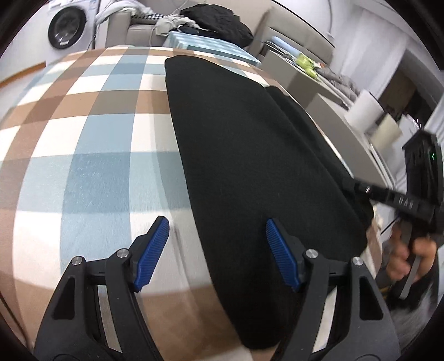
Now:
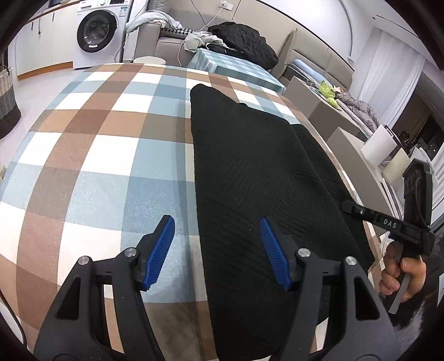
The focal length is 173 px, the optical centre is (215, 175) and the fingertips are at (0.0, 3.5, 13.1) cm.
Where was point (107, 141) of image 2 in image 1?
[64, 123]
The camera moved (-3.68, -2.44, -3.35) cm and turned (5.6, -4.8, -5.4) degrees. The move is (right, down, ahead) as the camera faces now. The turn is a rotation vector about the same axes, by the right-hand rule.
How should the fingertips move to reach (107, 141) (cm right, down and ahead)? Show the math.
Same point in image 1: (64, 123)
Lens distortion: too large to triangulate
Estimated depth ≈ 20.9 cm
Right of the camera ≈ -15.4 cm
Down from the camera ≈ -4.9 cm
From the fingertips = (right, down, depth) - fingertips = (-15.4, -4.9, 20.9) - (0.0, 3.5, 13.1) = (-15.4, -8.4, 7.8) cm
Would the fingertips close on that exact spot? no
